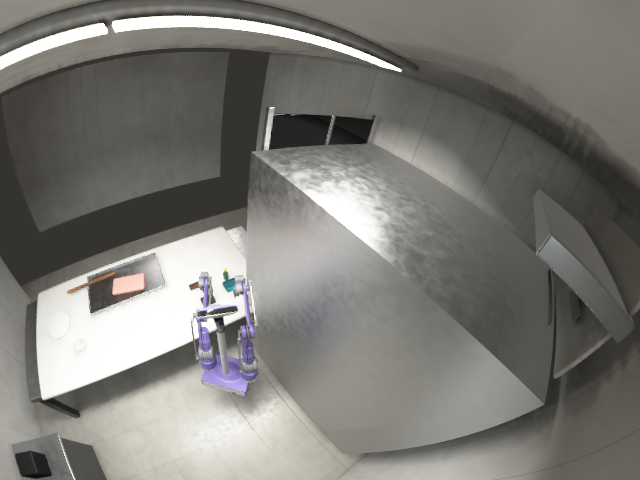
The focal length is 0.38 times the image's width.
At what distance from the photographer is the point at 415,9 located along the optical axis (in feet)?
0.88

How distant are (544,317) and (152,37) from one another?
2.55 m

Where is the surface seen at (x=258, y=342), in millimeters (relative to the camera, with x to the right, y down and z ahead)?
(-661, 1102, 2383)

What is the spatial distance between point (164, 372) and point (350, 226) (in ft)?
8.89

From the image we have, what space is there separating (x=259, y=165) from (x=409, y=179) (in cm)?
94.2

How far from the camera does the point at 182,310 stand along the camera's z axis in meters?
1.90

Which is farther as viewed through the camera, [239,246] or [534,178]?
[239,246]

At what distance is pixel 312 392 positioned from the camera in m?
1.73

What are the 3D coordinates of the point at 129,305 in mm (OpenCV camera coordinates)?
(-1812, 623, 1740)

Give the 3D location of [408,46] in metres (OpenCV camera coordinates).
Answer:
(0.293, -0.642, 0.583)

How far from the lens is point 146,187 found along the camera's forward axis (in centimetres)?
429.2

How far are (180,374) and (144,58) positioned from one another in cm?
506.5

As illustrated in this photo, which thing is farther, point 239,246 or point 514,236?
point 239,246

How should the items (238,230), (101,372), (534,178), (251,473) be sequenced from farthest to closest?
(238,230)
(251,473)
(101,372)
(534,178)

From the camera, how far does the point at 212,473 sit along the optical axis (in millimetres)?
1392

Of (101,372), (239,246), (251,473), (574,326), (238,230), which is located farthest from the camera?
(238,230)

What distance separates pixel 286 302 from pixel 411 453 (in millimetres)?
1527

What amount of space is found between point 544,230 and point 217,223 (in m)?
4.51

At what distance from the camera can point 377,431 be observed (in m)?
1.19

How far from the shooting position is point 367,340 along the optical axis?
997 mm

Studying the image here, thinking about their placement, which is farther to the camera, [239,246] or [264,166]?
[239,246]

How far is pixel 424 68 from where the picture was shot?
0.91m

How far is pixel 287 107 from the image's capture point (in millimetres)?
2719
